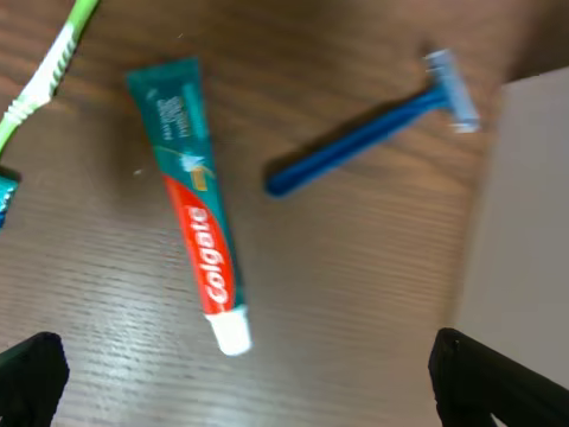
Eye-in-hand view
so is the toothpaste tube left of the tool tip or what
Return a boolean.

True

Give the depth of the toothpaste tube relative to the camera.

Around 7 inches

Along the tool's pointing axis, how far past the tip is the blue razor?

Around 6 inches

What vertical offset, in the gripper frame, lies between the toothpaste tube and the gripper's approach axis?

2 inches up

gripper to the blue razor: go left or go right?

Right

